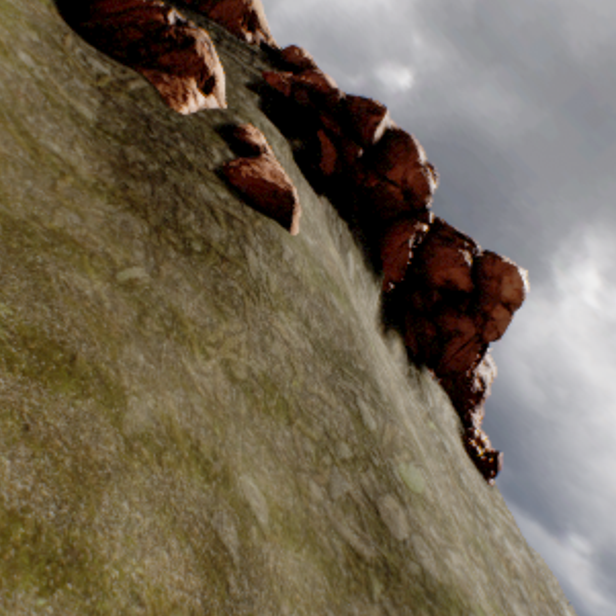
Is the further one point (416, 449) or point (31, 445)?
point (416, 449)

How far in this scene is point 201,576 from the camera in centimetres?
1032

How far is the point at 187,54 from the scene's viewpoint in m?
23.5

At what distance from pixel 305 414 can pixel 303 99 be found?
17916 millimetres

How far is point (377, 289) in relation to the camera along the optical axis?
30664mm

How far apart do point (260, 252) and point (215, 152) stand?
4.40 meters

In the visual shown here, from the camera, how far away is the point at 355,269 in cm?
2874

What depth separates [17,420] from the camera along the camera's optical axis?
8.60 meters

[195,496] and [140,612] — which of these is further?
[195,496]

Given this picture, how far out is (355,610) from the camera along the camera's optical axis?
14.0 m

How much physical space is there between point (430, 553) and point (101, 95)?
1599cm

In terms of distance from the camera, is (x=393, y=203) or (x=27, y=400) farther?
(x=393, y=203)

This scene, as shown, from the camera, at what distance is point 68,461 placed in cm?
901

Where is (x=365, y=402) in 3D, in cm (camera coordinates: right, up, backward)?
(169, -288, -2010)

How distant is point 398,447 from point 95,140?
12.6 m

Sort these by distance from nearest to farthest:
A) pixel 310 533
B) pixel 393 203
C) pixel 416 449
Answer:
1. pixel 310 533
2. pixel 416 449
3. pixel 393 203

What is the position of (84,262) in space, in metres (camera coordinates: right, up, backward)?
(-4.34, 0.87, -12.42)

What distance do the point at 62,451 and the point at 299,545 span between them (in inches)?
249

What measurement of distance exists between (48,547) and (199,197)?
1195cm

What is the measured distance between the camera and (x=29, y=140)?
45.8ft

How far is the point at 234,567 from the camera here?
36.6 ft

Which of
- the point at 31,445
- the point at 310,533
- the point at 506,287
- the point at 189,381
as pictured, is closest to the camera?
the point at 31,445

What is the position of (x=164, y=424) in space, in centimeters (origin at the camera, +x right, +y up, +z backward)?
(-257, -208, -1149)
